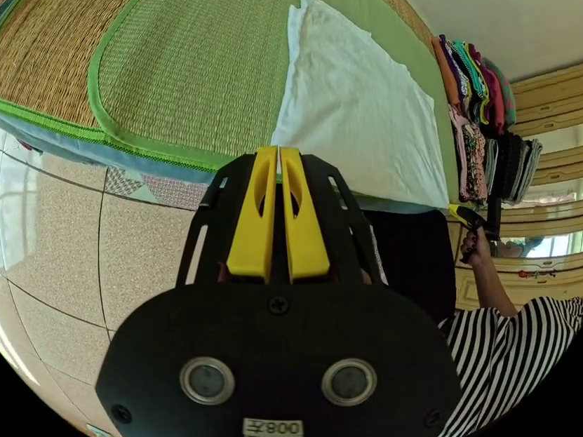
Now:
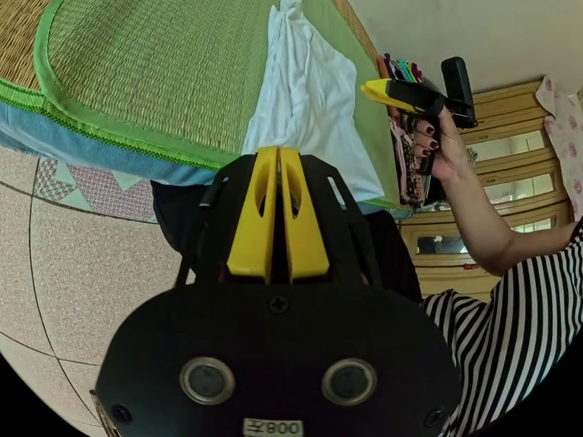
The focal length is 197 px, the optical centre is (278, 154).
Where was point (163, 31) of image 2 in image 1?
[191, 63]
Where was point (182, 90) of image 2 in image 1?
[211, 112]
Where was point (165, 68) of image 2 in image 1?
[196, 96]
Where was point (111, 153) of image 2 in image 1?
[160, 166]
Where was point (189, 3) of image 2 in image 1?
[212, 30]
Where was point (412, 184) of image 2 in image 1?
[472, 179]
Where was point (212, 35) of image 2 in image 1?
[237, 56]
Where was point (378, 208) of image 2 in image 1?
[429, 207]
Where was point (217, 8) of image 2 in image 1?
[240, 28]
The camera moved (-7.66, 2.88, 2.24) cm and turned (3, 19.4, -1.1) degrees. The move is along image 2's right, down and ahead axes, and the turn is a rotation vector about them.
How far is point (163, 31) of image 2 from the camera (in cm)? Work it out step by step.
In image 1: (191, 63)
Lens distortion: too large to triangulate
Estimated depth ≈ 22.3 cm
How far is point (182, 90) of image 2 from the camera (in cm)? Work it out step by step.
In image 1: (211, 112)
Lens distortion: too large to triangulate
Estimated depth ≈ 23.8 cm
